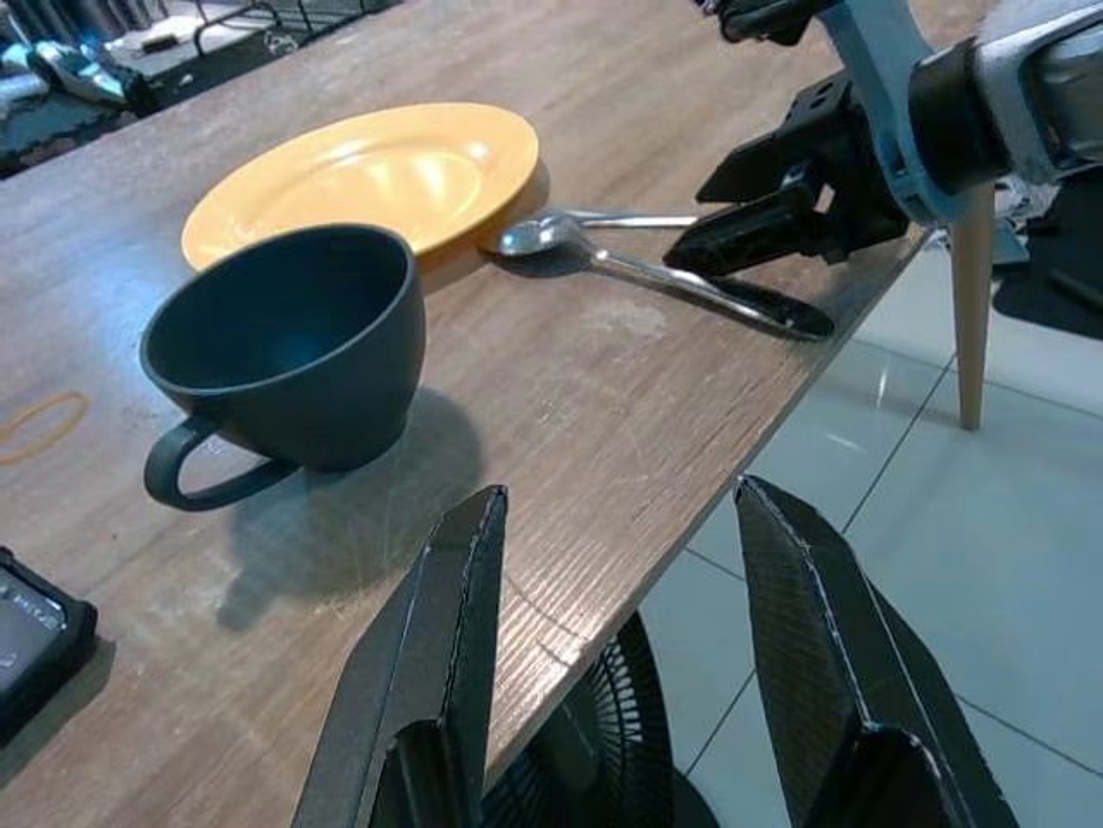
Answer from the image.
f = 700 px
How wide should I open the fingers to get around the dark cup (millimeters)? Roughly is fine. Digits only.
83

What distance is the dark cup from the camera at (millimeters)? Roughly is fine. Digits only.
275

